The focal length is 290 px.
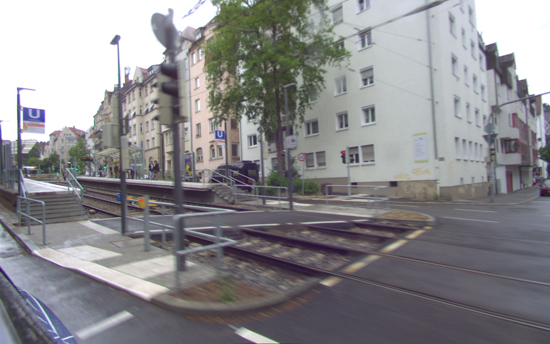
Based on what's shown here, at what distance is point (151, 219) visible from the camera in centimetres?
1063

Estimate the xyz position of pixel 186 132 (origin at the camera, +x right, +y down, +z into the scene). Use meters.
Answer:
(-12.28, -5.46, 41.92)

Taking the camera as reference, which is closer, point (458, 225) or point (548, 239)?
point (548, 239)

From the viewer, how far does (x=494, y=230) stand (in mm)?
7272

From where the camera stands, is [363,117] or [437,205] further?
[363,117]

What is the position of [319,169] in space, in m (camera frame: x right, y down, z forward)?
(4.15, -0.13, 24.30)

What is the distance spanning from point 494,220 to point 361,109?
13.5 m

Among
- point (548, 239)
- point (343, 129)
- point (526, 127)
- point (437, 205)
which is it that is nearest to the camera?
point (548, 239)

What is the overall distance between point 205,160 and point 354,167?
21777mm

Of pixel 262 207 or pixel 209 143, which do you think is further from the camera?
pixel 209 143

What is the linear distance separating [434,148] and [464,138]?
436cm

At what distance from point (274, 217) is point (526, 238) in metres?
6.86

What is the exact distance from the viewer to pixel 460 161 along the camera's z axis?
62.4ft

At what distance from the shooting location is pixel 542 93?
1501cm

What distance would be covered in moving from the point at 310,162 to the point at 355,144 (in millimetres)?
4605

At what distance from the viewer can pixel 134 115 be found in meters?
54.7

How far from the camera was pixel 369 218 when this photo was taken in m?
9.28

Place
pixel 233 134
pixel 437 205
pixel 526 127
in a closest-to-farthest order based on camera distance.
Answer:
pixel 437 205
pixel 233 134
pixel 526 127

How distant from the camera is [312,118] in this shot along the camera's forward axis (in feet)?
80.5

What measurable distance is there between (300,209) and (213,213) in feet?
12.4

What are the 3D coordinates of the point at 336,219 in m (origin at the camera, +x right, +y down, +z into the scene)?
(2.21, 1.59, 9.64)

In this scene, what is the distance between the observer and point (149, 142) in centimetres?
5188

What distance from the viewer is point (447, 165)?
17120mm
